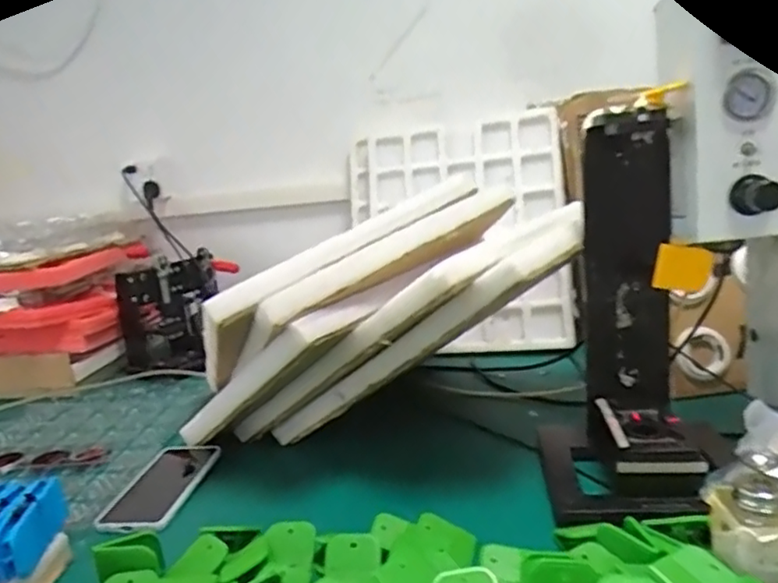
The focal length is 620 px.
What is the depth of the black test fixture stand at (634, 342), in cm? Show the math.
Opposite edges: (576, 116), (647, 518)
Physical size parallel to the image plane ≈ 40.6 cm
Size in pixels = √((647 - 576)² + (518 - 116)²) = 408 px
Distance from the camera = focal length × physical size / size in pixels = 620 × 40.6 / 408 = 61.7 cm
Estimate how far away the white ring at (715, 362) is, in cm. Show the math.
Opposite edges: (675, 358), (732, 358)
Physical size parallel to the image plane ≈ 7.7 cm
Size in pixels = 732 - 675 = 57 px
Distance from the camera = focal length × physical size / size in pixels = 620 × 7.7 / 57 = 83.8 cm
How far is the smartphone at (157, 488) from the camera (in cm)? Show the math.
Opposite edges: (95, 527), (220, 448)
Physical size parallel to the image plane ≈ 17.6 cm
Size in pixels = √((220 - 95)² + (527 - 448)²) = 148 px
Distance from the camera = focal length × physical size / size in pixels = 620 × 17.6 / 148 = 73.7 cm
